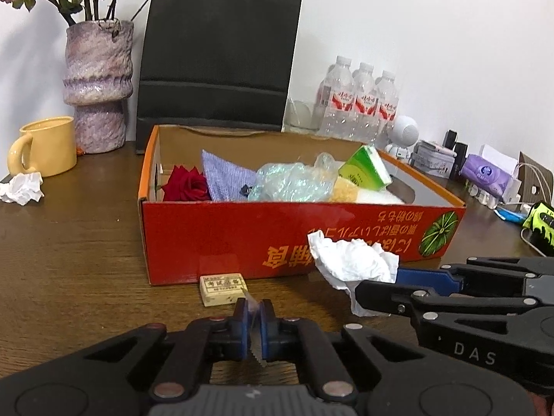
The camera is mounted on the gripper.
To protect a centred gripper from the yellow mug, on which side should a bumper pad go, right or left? Left
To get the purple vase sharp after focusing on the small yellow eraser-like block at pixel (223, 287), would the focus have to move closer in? No
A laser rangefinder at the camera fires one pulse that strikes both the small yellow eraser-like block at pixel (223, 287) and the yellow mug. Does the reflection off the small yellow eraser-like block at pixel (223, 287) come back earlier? Yes
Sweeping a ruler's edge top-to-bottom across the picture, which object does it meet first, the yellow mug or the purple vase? The purple vase
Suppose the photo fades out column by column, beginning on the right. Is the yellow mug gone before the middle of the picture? No
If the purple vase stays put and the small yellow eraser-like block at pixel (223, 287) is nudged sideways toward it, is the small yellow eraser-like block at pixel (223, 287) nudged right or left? Left
